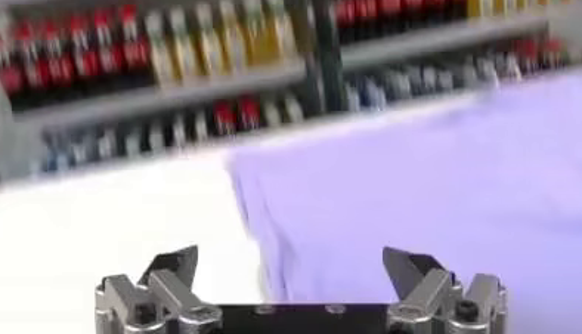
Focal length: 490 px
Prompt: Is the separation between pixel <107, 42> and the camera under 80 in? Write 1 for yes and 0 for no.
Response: 1

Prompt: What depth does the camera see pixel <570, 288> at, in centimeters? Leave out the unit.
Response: 26.6

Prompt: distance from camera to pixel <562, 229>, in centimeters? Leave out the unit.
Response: 30.8

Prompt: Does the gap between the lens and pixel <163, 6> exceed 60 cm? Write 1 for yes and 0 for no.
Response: 1

